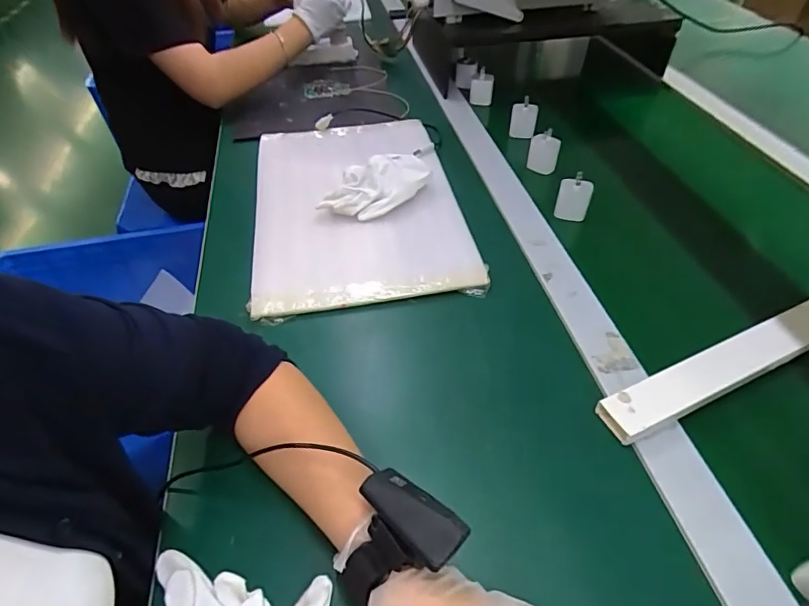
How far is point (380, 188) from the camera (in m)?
0.617
